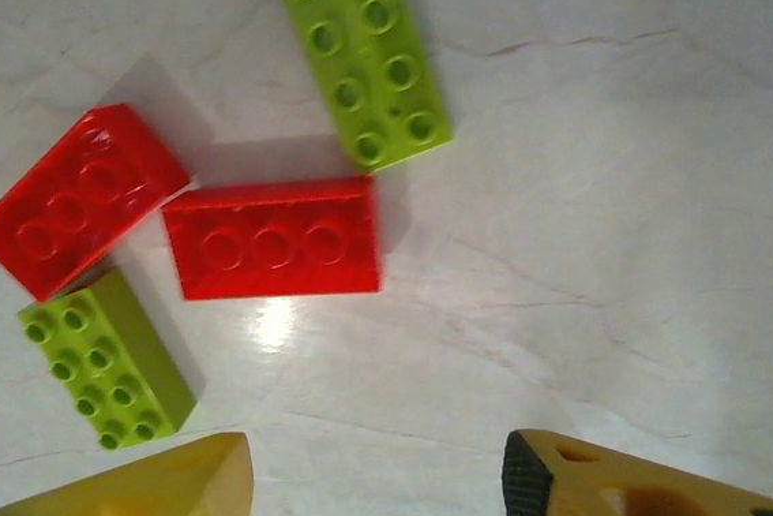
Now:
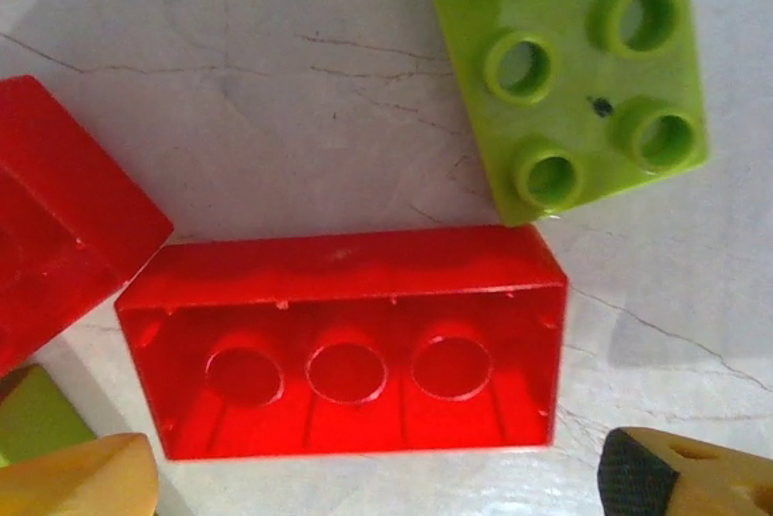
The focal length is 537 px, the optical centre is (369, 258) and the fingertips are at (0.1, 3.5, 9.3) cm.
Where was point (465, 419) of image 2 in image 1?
[333, 276]
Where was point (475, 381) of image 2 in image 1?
[336, 254]
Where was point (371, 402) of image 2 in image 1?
[285, 266]
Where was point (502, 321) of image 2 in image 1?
[346, 219]
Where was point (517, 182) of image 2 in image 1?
[352, 149]
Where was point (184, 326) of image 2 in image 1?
[194, 222]
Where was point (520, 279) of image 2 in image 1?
[352, 192]
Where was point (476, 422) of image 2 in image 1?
[339, 277]
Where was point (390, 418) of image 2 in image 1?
[295, 275]
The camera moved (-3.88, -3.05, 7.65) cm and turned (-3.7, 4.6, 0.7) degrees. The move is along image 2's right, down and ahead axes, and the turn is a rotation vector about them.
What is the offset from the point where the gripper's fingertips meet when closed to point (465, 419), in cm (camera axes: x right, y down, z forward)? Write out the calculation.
Match in image 1: (333, 276)
Lens distortion: small
With the camera's turn undone = (333, 276) rotated by (3.7, -4.6, -0.7) degrees = (289, 242)
Parallax in y = 242 - 419 = -177 px
Pixels from centre = 242 - 258 = -16 px
Depth = (focal length * move down - pixels from centre * move ahead) / parallax = (537 * (-3.05) - (-16) * 7.65) / (-177) = (-1637.85 - (-122.4)) / (-177) = -1515.45 / (-177) = 8.6 cm
Right of the camera = (x - centre x) * depth / focal length = (465 - 369) * 8.6 / 537 = 1.5 cm
Down from the camera = (y - centre y) * depth / focal length = (419 - 258) * 8.6 / 537 = 2.6 cm
Offset = (right, down, depth) - fingertips = (1.5, 2.6, 8.6) - (0.1, 3.5, 9.3) = (1.4, -0.9, -0.7) cm
Between the fingers? maybe
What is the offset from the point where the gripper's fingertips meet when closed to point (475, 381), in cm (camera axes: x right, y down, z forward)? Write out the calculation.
Match in image 1: (336, 254)
Lens distortion: small
With the camera's turn undone = (336, 254) rotated by (3.7, -4.6, -0.7) degrees = (292, 220)
Parallax in x = 292 - 475 = -183 px
Pixels from centre = 292 - 369 = -77 px
Depth = (focal length * move right - pixels from centre * move ahead) / parallax = (537 * (-3.88) - (-77) * 7.65) / (-183) = (-2083.56 - (-589.05)) / (-183) = -1494.51 / (-183) = 8.2 cm
Right of the camera = (x - centre x) * depth / focal length = (475 - 369) * 8.2 / 537 = 1.6 cm
Down from the camera = (y - centre y) * depth / focal length = (381 - 258) * 8.2 / 537 = 1.9 cm
Offset = (right, down, depth) - fingertips = (1.6, 1.9, 8.2) - (0.1, 3.5, 9.3) = (1.5, -1.6, -1.1) cm
Between the fingers? no
